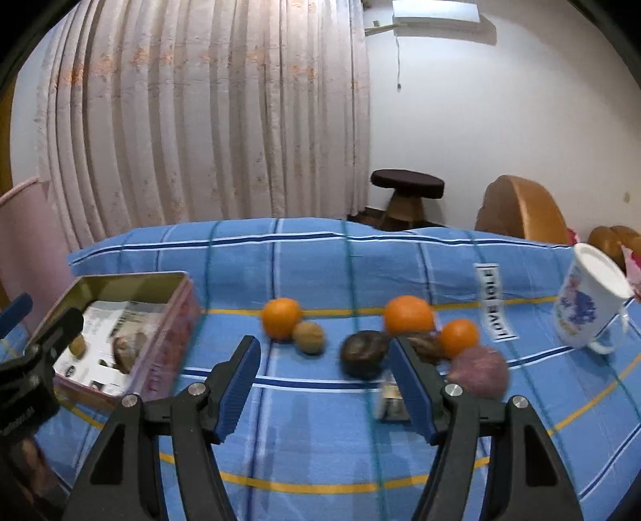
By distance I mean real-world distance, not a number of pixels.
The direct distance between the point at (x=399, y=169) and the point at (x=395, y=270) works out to 211.3 cm.
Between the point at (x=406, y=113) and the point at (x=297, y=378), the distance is 242.5 cm.
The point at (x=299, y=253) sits 24.7 cm from the camera.
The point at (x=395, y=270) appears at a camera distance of 23.4 cm.
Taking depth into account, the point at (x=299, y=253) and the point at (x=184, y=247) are 14.4 cm apart.
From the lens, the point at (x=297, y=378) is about 17.7 cm away.
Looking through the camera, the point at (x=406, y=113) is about 182.6 cm away.
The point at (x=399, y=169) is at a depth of 201.3 cm.
